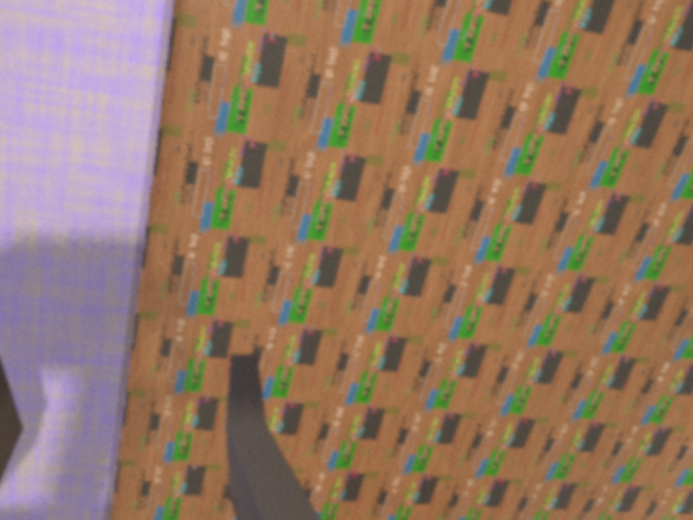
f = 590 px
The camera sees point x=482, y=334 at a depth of 131.8 cm.
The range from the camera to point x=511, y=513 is 159.7 cm.
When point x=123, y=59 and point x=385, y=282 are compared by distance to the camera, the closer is point x=123, y=59.
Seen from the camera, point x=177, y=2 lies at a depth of 86.2 cm.
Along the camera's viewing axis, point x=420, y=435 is 140.7 cm out.
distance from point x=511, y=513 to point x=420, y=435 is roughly 37.8 cm
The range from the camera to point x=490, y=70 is 105.3 cm.
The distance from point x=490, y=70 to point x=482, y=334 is 55.4 cm.
